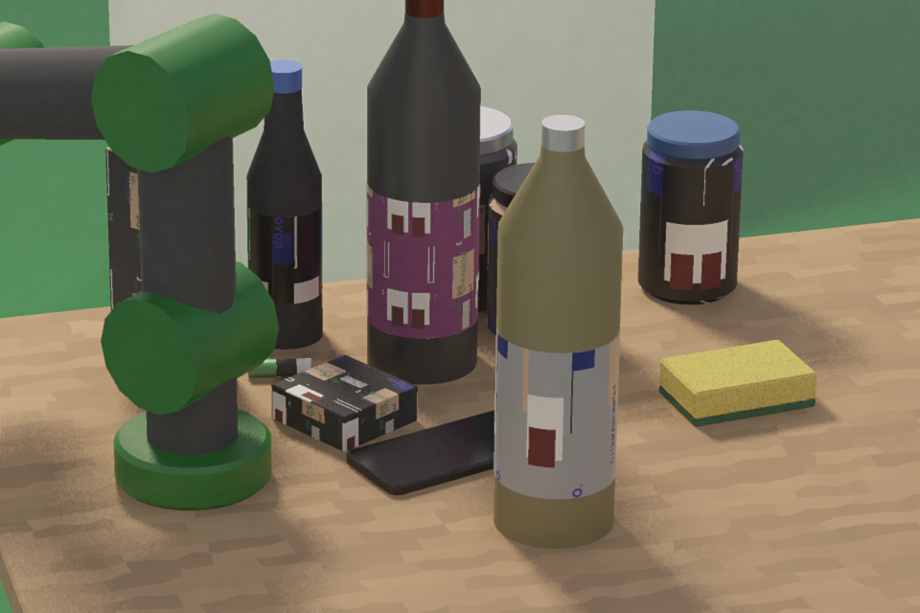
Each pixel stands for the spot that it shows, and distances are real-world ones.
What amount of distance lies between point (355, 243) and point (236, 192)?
0.579 feet

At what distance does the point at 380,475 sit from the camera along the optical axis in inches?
104.57

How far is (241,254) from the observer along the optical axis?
14.846ft

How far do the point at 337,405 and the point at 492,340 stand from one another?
22.2cm

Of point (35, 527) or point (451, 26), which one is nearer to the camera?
point (35, 527)

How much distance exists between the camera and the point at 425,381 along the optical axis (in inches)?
110.90

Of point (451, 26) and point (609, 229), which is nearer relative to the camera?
point (609, 229)

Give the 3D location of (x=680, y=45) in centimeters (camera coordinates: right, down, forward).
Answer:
(33.6, -39.7, 544.4)

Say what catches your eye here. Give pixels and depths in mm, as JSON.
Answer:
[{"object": "sponge", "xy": [737, 382], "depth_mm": 2760}]

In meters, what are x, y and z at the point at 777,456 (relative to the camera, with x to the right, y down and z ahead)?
(0.240, 0.113, 2.710)

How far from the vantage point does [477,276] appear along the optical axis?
281.9 cm

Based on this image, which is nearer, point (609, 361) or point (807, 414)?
point (609, 361)

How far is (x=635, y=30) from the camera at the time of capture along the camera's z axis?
4557mm

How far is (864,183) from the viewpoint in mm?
4949

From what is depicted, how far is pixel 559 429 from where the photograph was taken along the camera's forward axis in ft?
8.309

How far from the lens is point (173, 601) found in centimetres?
249.5

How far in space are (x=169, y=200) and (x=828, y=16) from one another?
10.328ft

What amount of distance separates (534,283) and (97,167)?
2.549 m
